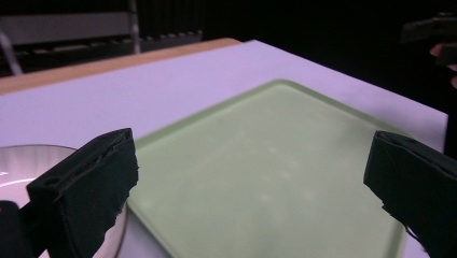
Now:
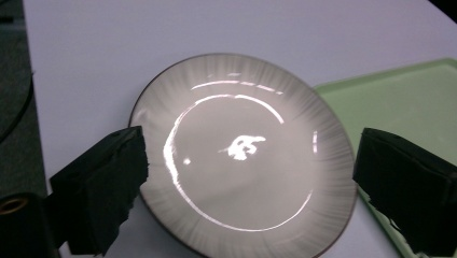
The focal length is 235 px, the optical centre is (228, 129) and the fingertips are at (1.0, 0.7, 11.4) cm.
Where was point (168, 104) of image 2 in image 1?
out of view
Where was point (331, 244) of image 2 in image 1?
out of view
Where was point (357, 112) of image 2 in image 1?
[175, 156]
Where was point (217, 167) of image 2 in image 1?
out of view
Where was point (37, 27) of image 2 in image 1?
out of view
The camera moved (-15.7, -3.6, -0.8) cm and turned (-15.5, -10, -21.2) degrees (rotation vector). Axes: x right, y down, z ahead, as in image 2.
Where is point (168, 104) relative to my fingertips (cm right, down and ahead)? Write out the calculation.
In image 1: out of view, so can't triangulate
Depth ≈ 20.2 cm
Right of the camera = (x - centre x) · depth / focal length = (168 - 228) · 20.2 / 235 = -5.2 cm
Down from the camera = (y - centre y) · depth / focal length = (104 - 129) · 20.2 / 235 = -2.1 cm
Offset = (right, down, depth) - fingertips = (-5.2, -2.1, 20.2) - (1.0, 0.7, 11.4) = (-6.2, -2.8, 8.8) cm
If I closed now, would that point be between the fingertips? no
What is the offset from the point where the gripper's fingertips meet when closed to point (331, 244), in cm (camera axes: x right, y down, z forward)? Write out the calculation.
In image 1: out of view, so can't triangulate
Depth ≈ 15.7 cm
Right of the camera = (x - centre x) · depth / focal length = (331 - 228) · 15.7 / 235 = 6.9 cm
Down from the camera = (y - centre y) · depth / focal length = (244 - 129) · 15.7 / 235 = 7.7 cm
Offset = (right, down, depth) - fingertips = (6.9, 7.7, 15.7) - (1.0, 0.7, 11.4) = (5.9, 7.0, 4.3) cm
If I closed now, would that point be between the fingertips? no
